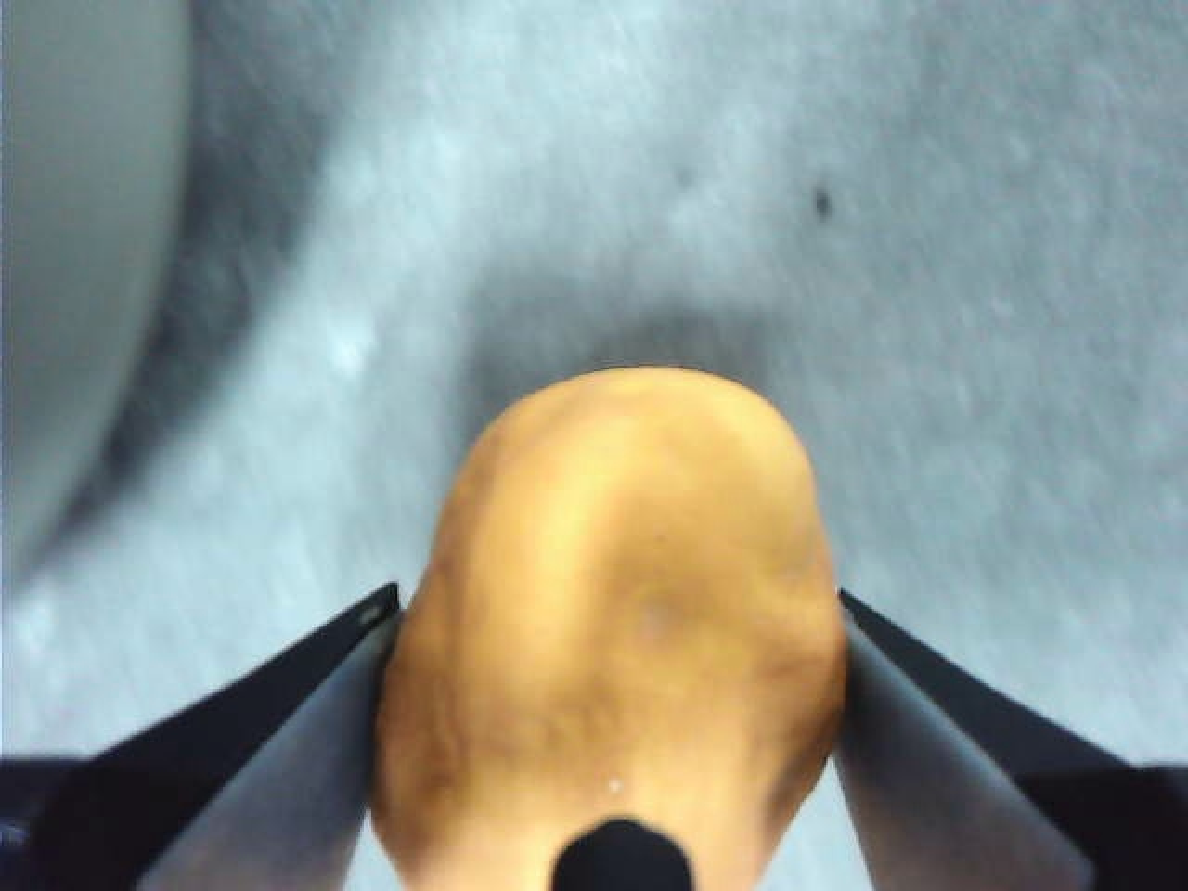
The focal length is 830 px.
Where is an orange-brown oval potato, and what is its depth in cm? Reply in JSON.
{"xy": [620, 648], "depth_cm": 8.9}
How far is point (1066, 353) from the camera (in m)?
0.147
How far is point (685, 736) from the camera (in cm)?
8.8
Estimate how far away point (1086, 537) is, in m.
0.149
